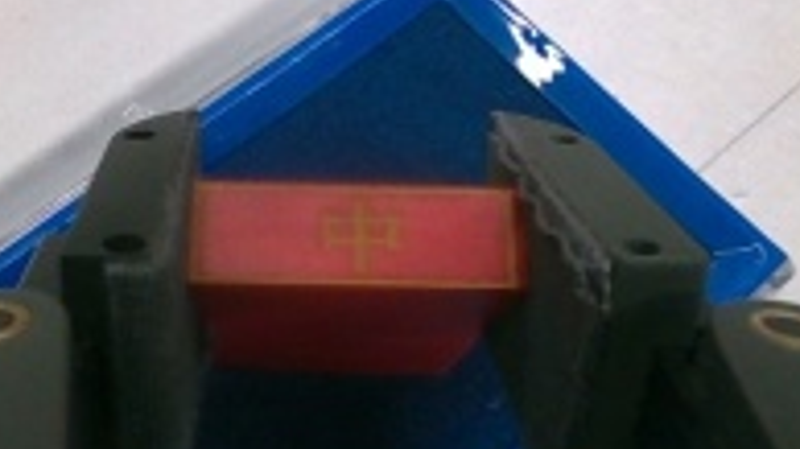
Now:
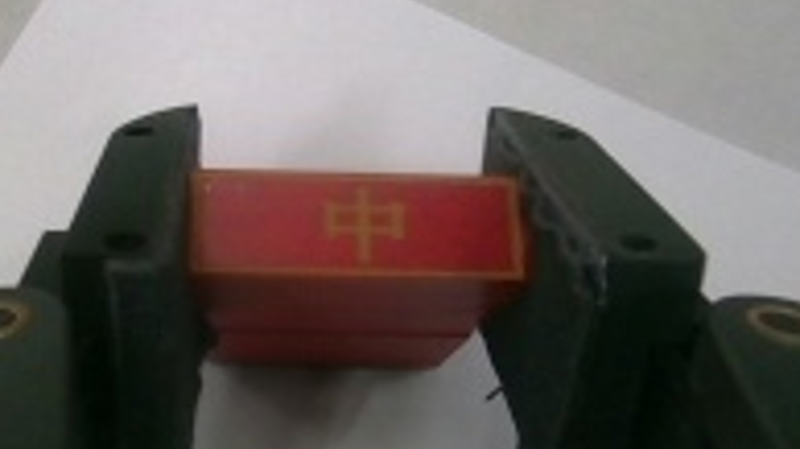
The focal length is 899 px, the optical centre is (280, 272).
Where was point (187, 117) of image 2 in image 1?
on the gripper
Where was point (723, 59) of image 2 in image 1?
out of view
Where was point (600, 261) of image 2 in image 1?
on the gripper
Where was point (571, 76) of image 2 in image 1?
out of view
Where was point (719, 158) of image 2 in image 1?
out of view
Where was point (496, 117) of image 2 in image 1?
on the gripper
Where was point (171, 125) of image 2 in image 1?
on the gripper
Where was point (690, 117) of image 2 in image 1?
out of view
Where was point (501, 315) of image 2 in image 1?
on the gripper
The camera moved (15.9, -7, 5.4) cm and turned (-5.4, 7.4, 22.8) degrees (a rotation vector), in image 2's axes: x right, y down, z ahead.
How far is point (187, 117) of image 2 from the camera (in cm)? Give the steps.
Match in image 1: it moves with the camera, so can't triangulate
Depth by eye ≈ 10.5 cm
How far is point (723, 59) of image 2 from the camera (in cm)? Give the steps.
Match in image 1: out of view, so can't triangulate
Depth by eye ≈ 14.2 cm
